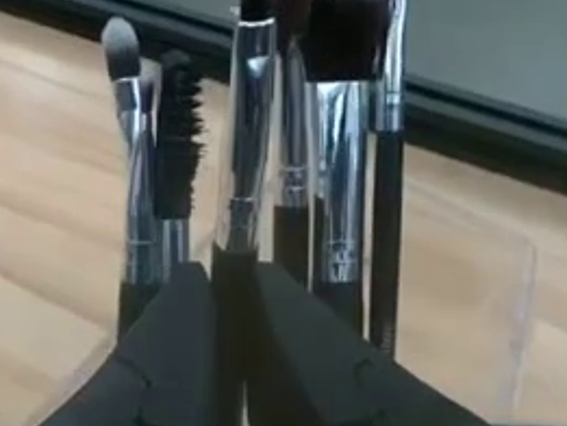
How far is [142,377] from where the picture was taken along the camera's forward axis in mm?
68

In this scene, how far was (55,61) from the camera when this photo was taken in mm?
312

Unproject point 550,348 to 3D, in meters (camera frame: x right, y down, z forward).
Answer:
(0.083, 0.043, 0.246)

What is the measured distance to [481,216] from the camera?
0.28 metres

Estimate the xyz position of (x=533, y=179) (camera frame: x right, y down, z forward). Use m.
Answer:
(0.095, -0.014, 0.295)

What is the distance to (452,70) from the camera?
1.78 metres

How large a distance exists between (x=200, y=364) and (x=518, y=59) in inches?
75.01

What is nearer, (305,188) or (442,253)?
(305,188)

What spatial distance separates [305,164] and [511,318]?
139 mm

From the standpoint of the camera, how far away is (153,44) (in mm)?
316

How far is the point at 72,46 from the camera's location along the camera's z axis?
12.62 inches

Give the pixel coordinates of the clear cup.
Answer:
(513, 309)

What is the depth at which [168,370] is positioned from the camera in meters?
0.07

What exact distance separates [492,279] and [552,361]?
0.110 feet

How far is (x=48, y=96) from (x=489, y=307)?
0.637 ft

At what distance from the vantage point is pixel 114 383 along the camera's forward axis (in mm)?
66

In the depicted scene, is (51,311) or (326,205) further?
(51,311)

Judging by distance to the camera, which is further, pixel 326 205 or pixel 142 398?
pixel 326 205
